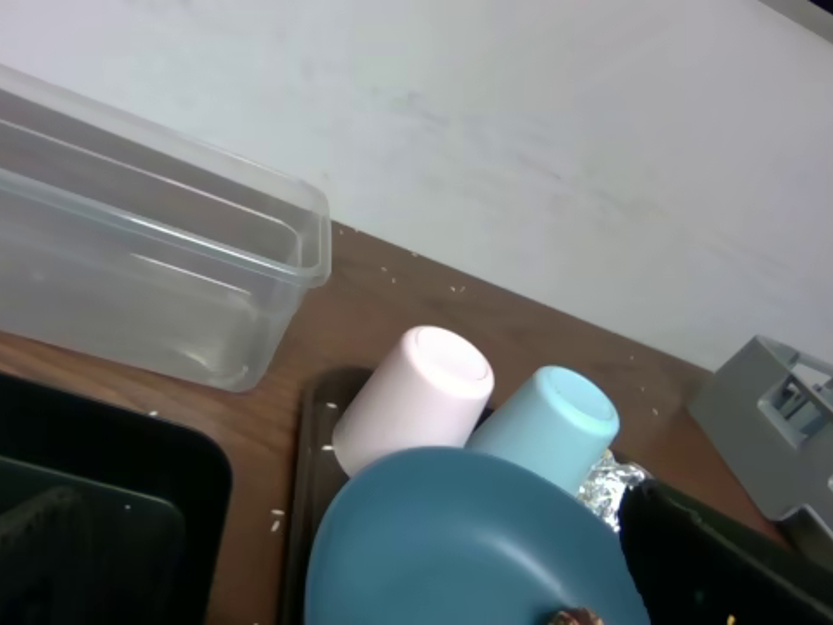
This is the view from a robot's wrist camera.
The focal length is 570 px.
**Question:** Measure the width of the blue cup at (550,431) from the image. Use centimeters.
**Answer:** 5.7

